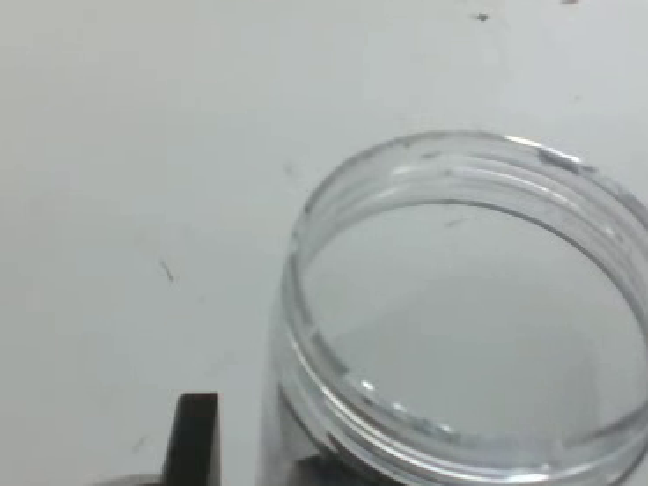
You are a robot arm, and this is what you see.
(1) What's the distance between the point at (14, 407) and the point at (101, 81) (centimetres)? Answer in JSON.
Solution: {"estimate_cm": 15.7}
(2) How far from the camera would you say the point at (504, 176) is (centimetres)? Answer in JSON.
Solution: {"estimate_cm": 17.5}
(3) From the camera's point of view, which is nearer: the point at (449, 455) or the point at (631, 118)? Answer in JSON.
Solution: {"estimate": "point at (449, 455)"}
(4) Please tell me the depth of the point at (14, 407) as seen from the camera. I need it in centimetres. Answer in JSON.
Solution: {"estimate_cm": 33.9}
